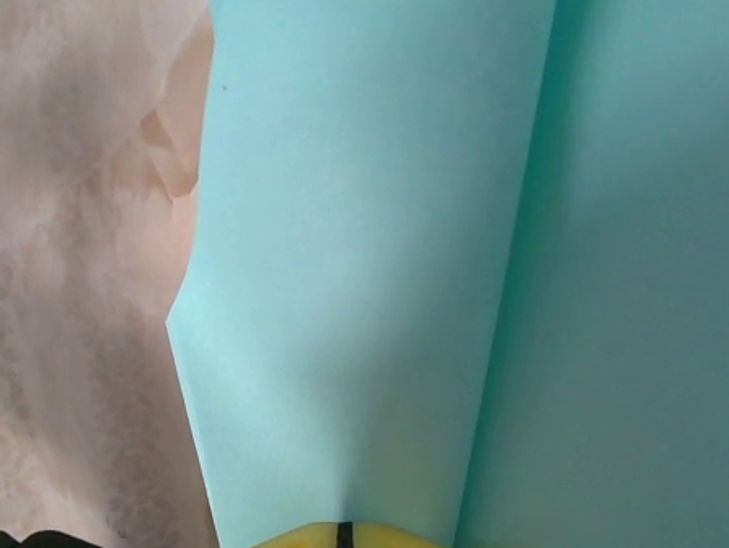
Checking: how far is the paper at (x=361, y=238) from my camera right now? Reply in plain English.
0.092 meters from the camera.
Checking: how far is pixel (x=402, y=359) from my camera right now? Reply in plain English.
0.092 meters from the camera.
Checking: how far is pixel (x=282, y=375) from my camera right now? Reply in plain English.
0.104 meters from the camera.
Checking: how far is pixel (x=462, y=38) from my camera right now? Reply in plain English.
0.081 meters from the camera.
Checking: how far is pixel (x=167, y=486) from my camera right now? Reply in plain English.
0.157 meters from the camera.
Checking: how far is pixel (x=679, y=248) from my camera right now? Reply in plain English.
0.064 meters from the camera.
